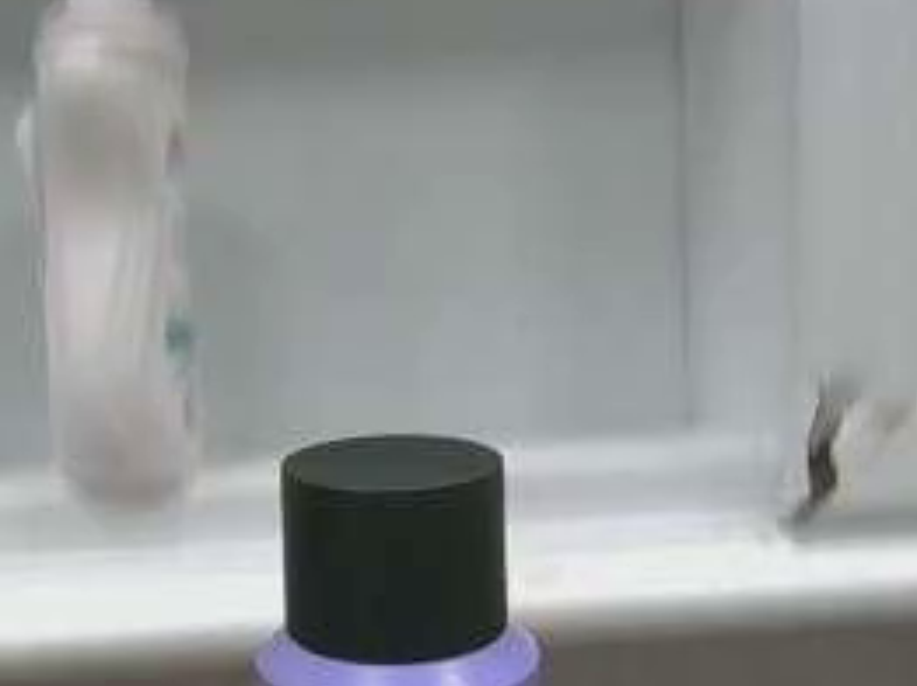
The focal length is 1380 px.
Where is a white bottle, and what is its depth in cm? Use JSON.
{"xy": [110, 204], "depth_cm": 34.8}
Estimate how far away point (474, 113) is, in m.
0.445
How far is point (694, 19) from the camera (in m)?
0.430
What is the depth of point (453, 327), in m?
0.454
